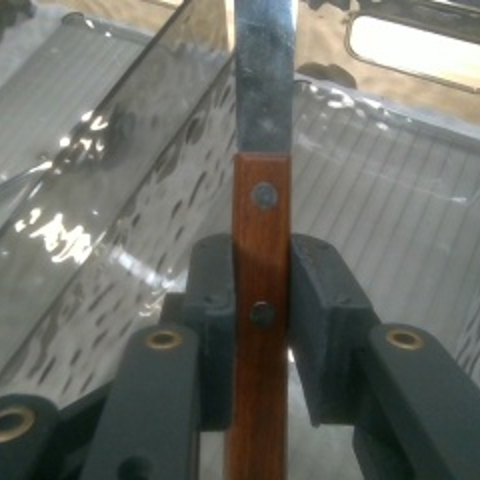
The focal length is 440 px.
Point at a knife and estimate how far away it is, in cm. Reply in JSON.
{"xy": [265, 23], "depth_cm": 8.7}
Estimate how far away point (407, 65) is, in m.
0.26
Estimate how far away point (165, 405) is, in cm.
5.1
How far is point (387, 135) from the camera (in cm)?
27.5
